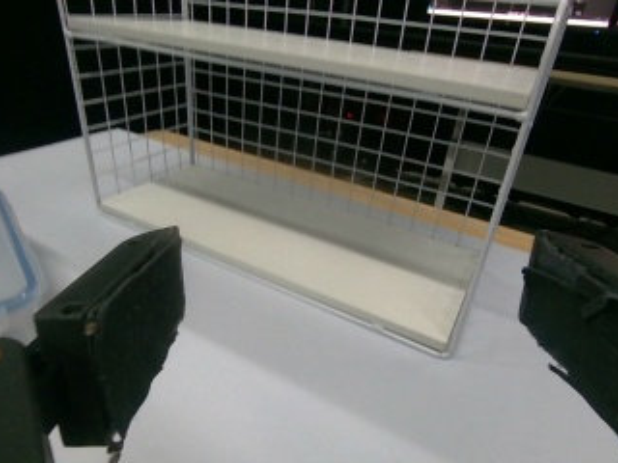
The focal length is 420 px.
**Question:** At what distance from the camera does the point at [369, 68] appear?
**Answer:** About 11 in.

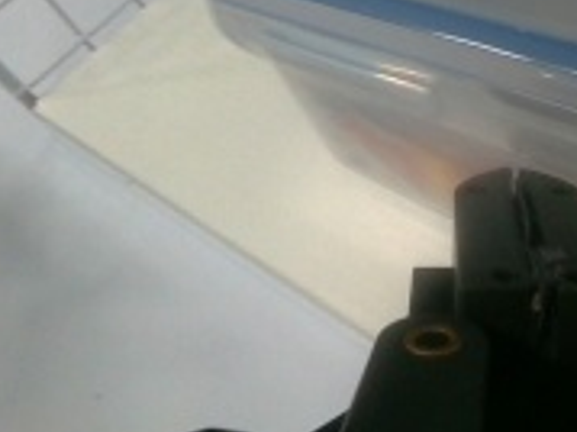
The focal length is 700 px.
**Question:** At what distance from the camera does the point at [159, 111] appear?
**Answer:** About 9 in.

